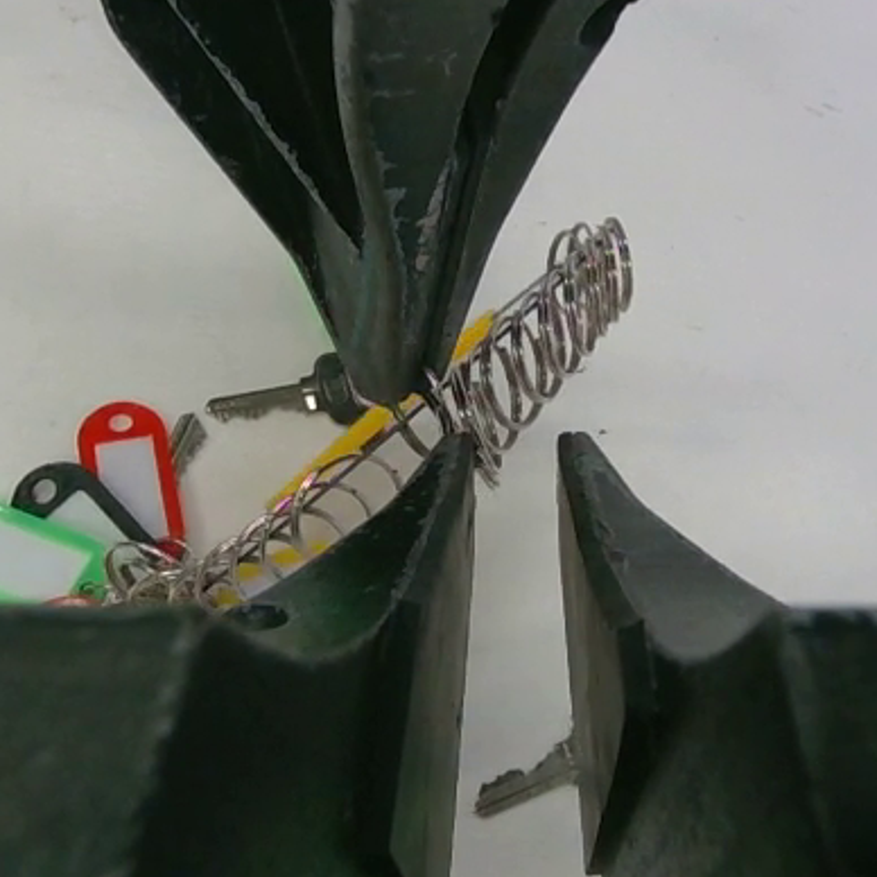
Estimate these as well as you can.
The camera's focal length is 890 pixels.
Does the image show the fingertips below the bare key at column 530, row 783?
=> no
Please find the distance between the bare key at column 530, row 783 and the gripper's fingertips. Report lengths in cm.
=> 12.5
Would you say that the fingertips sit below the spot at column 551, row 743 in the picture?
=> no
